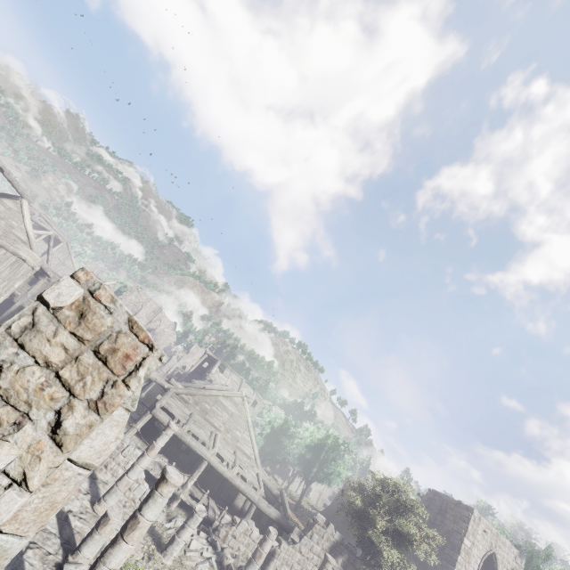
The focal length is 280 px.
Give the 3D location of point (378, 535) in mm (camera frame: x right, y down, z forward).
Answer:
(5342, 14391, 16359)

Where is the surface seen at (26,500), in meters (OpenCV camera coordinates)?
(-2.22, 1.85, 2.45)

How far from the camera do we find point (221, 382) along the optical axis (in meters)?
37.5

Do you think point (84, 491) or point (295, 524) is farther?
point (295, 524)

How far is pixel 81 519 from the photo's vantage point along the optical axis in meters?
10.5

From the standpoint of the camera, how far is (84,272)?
2965mm

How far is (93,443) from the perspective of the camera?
292 centimetres

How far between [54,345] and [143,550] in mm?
13995

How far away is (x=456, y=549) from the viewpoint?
20.8 m

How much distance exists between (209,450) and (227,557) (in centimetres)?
525

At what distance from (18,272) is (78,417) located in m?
23.2

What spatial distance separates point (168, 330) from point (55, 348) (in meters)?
73.0

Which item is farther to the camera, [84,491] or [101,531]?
[84,491]

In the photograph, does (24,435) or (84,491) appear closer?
(24,435)

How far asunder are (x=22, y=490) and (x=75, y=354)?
115 cm

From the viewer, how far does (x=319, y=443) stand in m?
30.3

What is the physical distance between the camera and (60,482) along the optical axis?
9.06ft

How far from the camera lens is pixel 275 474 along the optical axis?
140ft

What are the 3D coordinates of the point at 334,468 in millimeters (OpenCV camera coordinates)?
(5209, 19286, 30031)

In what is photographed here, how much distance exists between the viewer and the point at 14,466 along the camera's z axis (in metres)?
2.45

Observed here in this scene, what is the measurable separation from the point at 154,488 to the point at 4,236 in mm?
18232

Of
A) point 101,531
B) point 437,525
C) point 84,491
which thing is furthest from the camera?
point 437,525

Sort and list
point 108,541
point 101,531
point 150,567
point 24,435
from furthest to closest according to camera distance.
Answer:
1. point 150,567
2. point 108,541
3. point 101,531
4. point 24,435
